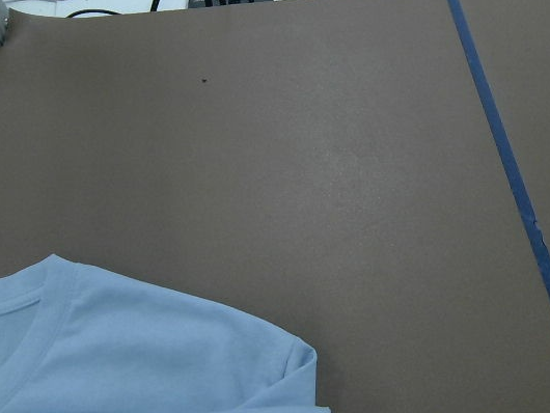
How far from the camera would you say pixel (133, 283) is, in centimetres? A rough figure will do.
31 centimetres.
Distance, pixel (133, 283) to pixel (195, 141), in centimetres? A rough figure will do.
11 centimetres.
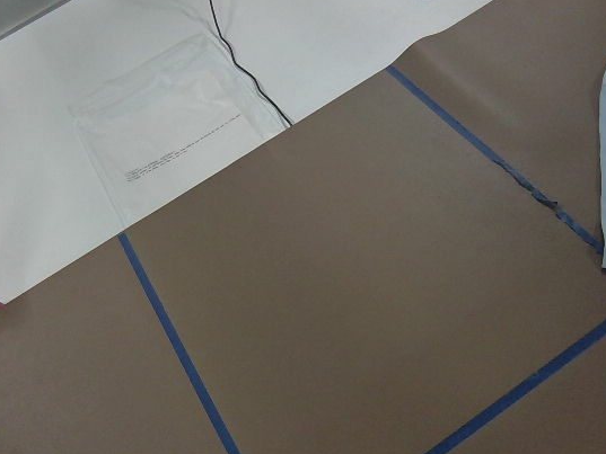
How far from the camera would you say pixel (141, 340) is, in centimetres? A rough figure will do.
56 centimetres.
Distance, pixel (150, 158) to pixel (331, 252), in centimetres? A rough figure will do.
40 centimetres.
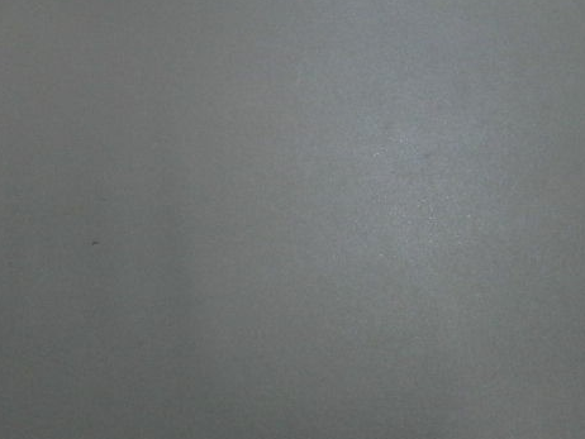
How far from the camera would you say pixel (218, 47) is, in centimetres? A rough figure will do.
30 centimetres.
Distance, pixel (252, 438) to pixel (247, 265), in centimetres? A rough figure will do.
7 centimetres.
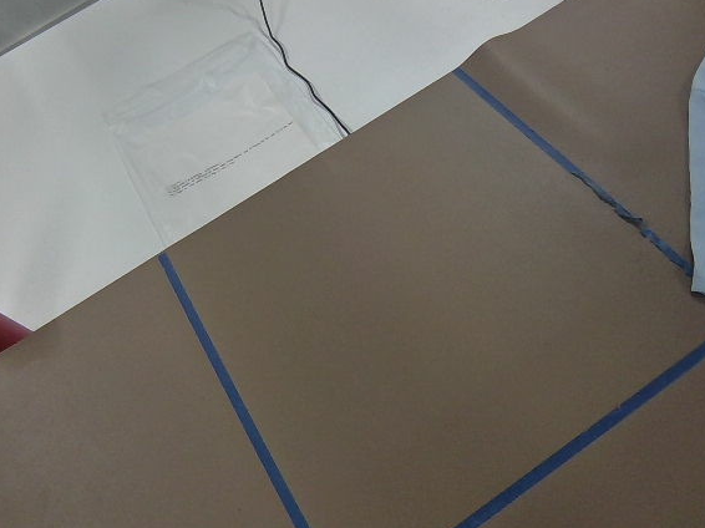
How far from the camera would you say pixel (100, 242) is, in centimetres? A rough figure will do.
80 centimetres.
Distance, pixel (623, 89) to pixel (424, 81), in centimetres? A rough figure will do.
29 centimetres.
